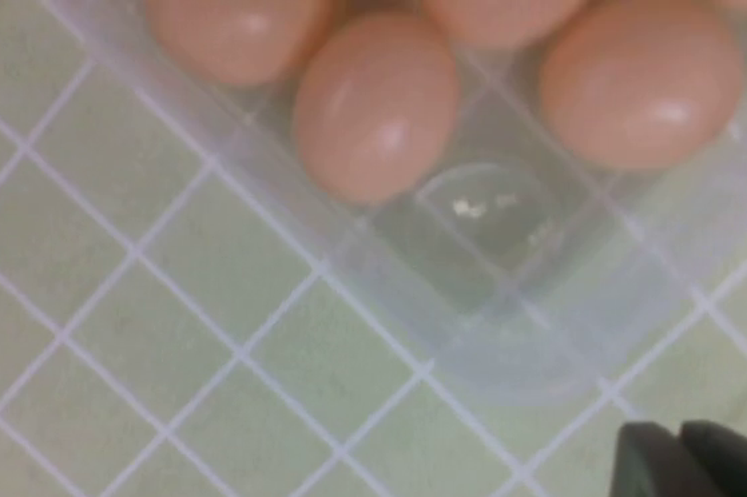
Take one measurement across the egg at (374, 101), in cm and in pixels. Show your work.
True size: about 4.5 cm
Opposite edges: (310, 61), (444, 145)
Size in pixels = sqrt((444 - 310)^2 + (145 - 61)^2) = 158 px
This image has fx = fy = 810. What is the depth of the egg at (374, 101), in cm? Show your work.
Depth = focal length * true size / size in pixels = 810 * 4.5 / 158 = 23.1 cm
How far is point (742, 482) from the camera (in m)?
0.095
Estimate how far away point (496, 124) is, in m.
0.254
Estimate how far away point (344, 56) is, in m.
0.229
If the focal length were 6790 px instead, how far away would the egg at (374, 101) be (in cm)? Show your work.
Depth = focal length * true size / size in pixels = 6790 * 4.5 / 158 = 193.4 cm
